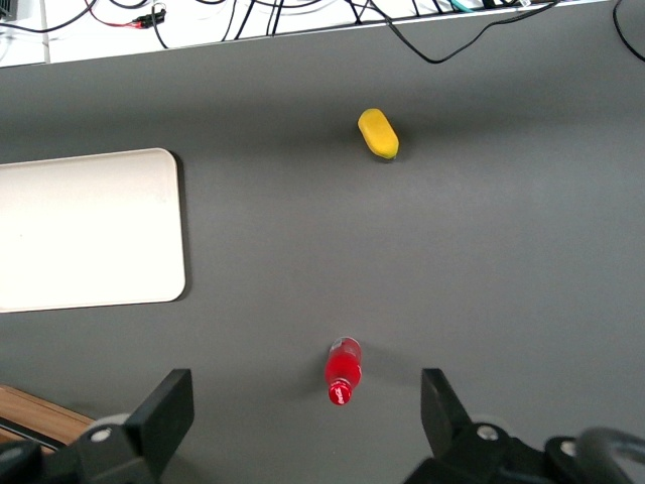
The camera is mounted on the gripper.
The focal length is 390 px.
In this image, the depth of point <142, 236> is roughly 27 inches.
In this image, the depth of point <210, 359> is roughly 26 inches.
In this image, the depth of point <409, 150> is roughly 26 inches.
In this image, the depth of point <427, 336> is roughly 25 inches.
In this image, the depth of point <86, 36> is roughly 27 inches.
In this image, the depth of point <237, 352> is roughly 26 inches.
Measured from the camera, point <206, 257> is 26 inches away.
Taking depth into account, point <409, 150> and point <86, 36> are 24 inches apart.
